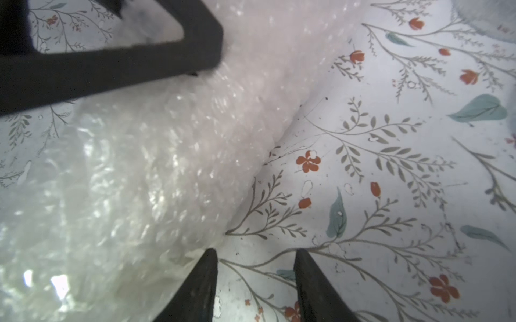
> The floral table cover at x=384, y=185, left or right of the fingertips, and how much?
4 in right
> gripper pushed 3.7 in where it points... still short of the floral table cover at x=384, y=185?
No
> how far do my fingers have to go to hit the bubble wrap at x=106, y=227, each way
2 in left, 1 in up, 0 in back
